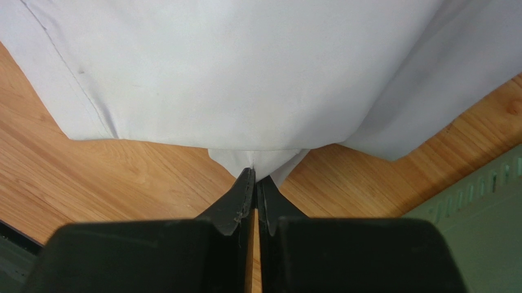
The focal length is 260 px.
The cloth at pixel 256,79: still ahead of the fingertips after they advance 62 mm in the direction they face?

no

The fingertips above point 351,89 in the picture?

no

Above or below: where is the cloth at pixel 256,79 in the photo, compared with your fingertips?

above

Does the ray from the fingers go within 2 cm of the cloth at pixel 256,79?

no

